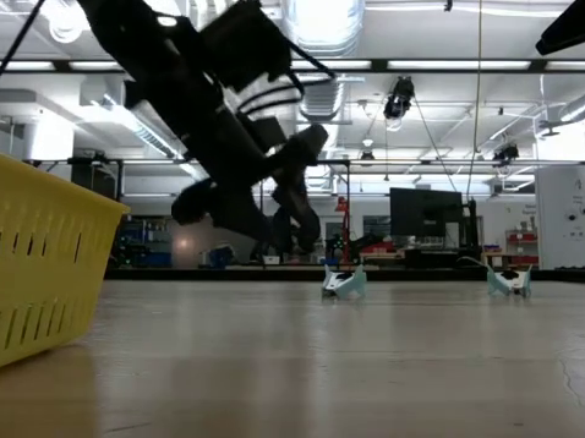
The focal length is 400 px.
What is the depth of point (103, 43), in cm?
35.2
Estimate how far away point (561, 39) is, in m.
0.274
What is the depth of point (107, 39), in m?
0.348
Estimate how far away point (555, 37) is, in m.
0.275
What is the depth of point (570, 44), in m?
0.310
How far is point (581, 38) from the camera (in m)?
0.307
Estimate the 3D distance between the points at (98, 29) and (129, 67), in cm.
4.7
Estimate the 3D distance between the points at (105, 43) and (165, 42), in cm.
5.9
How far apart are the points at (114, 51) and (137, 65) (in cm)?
2.6
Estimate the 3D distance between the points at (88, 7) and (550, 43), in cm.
37.5
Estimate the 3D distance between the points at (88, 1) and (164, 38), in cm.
6.7
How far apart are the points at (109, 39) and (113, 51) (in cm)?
1.6
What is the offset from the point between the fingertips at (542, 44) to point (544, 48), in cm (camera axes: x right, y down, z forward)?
1.1, -0.4, 1.7
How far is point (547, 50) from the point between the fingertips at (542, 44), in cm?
2.1
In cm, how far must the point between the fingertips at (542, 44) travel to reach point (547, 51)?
2.1
